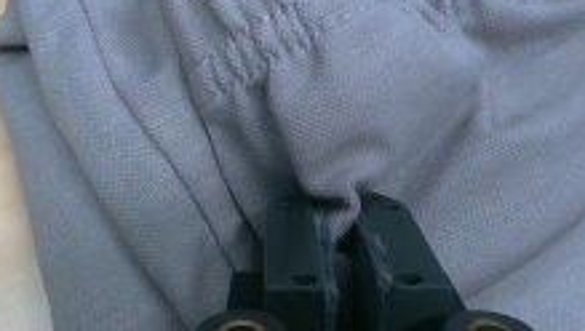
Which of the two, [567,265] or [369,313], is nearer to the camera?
[369,313]

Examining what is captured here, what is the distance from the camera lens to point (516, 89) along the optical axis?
12.3cm

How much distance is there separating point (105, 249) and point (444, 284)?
0.182ft

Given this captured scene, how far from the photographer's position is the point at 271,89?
0.325 feet

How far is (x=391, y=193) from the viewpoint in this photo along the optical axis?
0.105 m

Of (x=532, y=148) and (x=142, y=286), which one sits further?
(x=532, y=148)

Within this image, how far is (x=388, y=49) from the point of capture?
0.345 feet

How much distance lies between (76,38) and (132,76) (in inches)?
0.62

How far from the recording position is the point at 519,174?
0.111 meters

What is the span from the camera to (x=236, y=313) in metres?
0.074

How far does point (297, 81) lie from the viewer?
0.327 feet

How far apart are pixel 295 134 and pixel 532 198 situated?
47mm

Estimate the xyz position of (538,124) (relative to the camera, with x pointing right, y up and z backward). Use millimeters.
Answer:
(49, 8, -117)

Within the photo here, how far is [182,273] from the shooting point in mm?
93

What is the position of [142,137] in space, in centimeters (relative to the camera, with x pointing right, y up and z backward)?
(-2.6, 0.5, -10.0)

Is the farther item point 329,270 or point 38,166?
point 38,166

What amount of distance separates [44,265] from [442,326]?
67 mm

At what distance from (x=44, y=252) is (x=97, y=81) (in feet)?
0.104

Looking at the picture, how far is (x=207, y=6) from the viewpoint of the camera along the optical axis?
0.105m

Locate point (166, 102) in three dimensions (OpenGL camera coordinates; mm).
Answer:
(-22, 11, -103)

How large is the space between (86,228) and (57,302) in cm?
1.3
